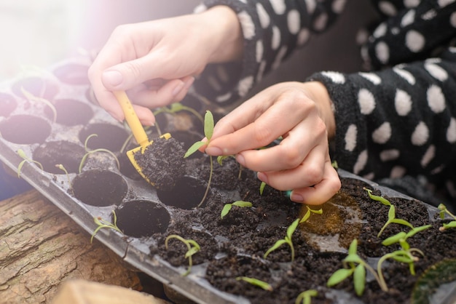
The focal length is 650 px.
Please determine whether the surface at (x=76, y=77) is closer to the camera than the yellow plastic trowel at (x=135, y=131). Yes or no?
No.
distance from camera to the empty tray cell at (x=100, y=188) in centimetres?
52.9
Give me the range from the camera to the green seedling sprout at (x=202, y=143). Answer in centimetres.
48.3
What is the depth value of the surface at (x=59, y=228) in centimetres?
52.2
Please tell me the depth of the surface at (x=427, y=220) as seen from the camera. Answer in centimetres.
49.7
